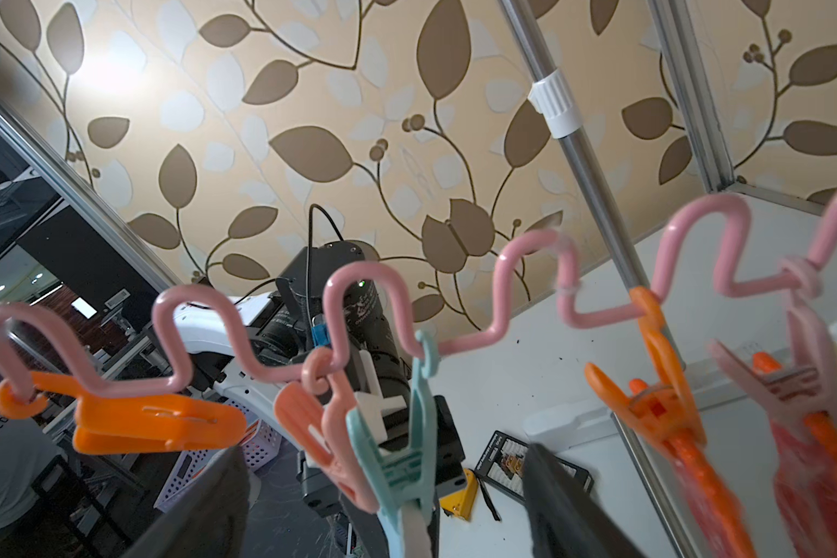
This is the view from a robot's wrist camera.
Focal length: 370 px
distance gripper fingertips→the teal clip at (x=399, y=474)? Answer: 2.4 cm.
